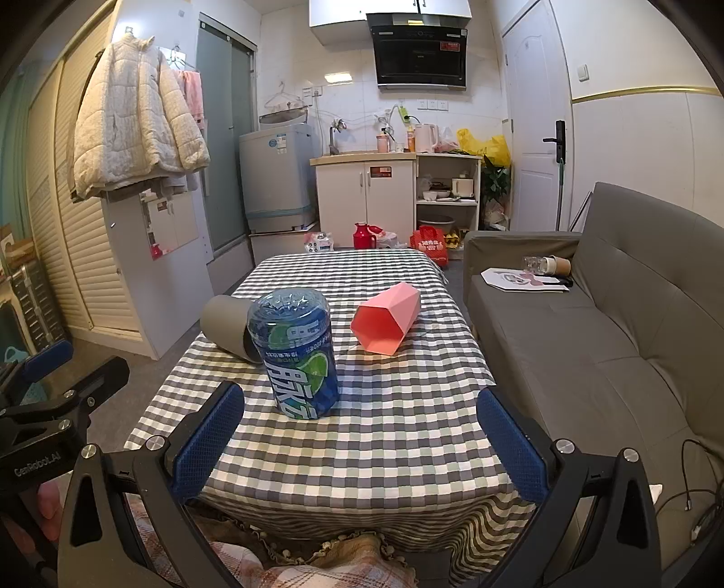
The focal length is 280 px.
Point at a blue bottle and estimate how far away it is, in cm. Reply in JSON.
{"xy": [290, 325], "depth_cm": 20.3}
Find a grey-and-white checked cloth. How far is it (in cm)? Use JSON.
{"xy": [401, 460], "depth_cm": 20.2}
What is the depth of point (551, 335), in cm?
65.4
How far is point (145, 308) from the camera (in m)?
1.03
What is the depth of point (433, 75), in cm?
161.4
